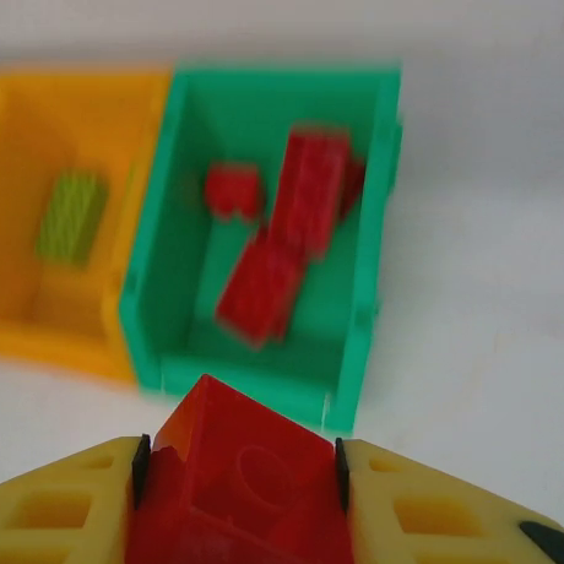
Prompt: I need the length of the lime green lego near (69, 227). (Unit: m) No need to be exact. Just the number.
Response: 0.06

Prompt: Exceeds 0.055 meters in width: the lime green lego near (69, 227)? Yes or no?
Response: No.

Prompt: What's the straight distance from the green container near (234, 115) over to the lime green lego near (69, 227)? (Unit: m) No need to be exact. Just the number.
Response: 0.14

Prompt: Please tell me the depth of the lime green lego near (69, 227) as seen from the camera. (Unit: m) No need to be exact. Just the number.
Response: 0.33

Prompt: What distance separates the green container near (234, 115) from the camera? (Unit: m) No need to be exact. Just the number.
Response: 0.28

